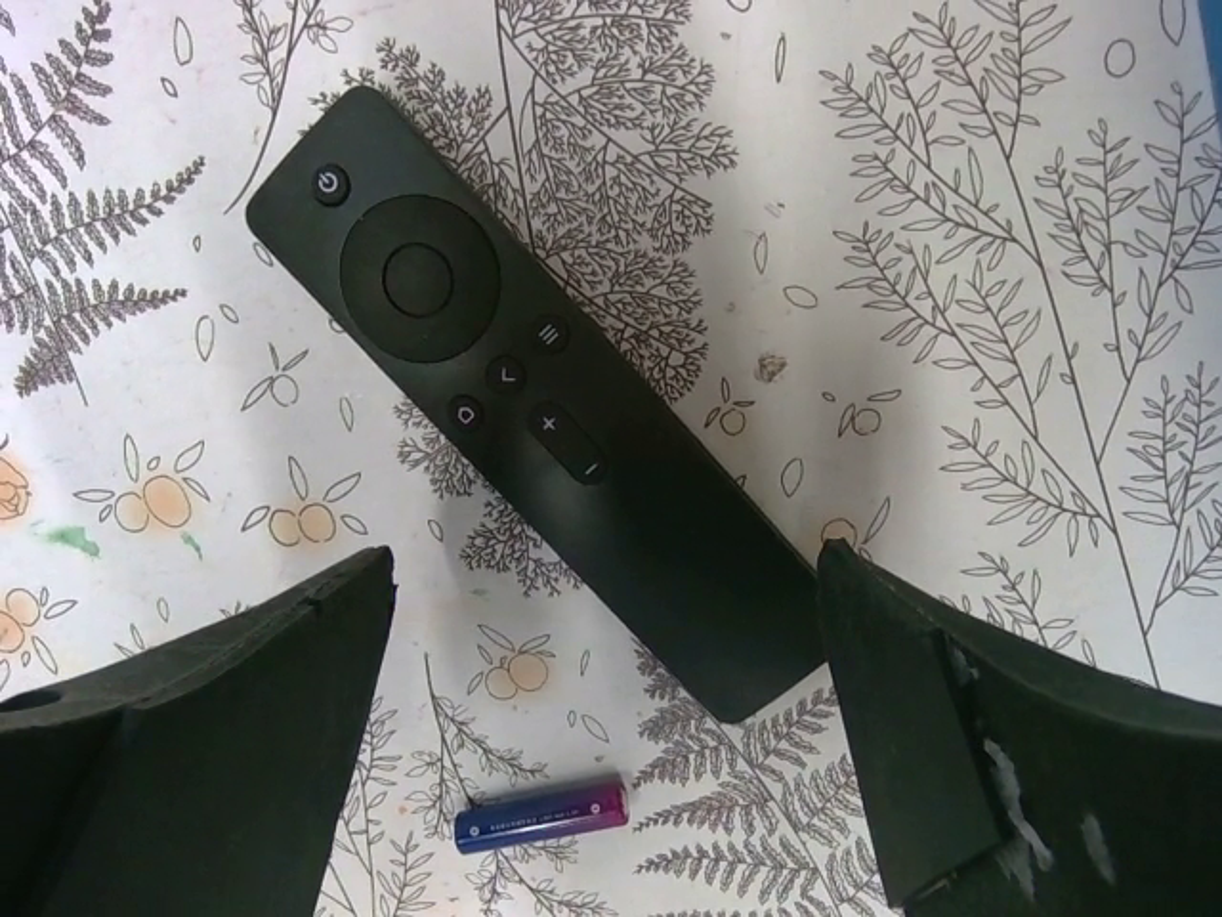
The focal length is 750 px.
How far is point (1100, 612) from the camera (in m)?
0.167
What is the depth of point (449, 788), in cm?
19.0
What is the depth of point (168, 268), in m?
0.163
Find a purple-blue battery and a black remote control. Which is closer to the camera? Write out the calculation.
Purple-blue battery: pixel (566, 812), depth ≈ 18.1 cm
Black remote control: pixel (367, 218), depth ≈ 14.5 cm
Depths: 14.5 < 18.1
Closer to the camera: black remote control
